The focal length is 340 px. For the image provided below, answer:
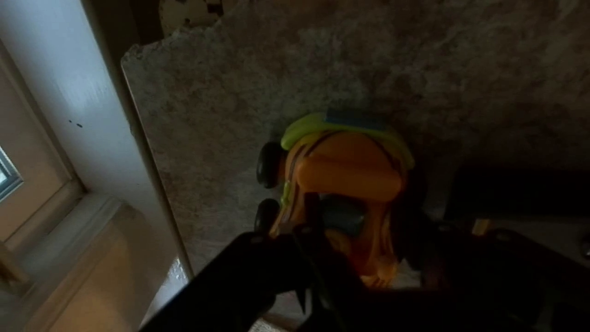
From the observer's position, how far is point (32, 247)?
30.2cm

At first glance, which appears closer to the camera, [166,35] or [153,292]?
[166,35]

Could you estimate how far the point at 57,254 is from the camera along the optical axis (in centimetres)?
30.1

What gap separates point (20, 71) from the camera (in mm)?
280

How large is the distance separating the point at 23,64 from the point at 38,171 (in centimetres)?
9.7

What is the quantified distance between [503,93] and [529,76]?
0.50 inches

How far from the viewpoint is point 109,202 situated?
0.352 metres

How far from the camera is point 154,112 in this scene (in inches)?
8.66

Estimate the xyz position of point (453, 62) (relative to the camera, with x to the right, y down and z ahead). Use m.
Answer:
(0.075, -0.051, 0.163)

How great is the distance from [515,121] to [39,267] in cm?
36.9

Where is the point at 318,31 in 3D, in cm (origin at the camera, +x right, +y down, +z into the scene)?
(1.0, -6.7, 16.6)

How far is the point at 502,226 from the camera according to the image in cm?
21.2

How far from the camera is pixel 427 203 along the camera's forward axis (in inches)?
8.74

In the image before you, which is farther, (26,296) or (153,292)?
(153,292)

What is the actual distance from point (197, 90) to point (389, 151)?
11.8 centimetres

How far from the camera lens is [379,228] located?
16.4cm

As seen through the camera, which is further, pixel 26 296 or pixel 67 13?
pixel 26 296
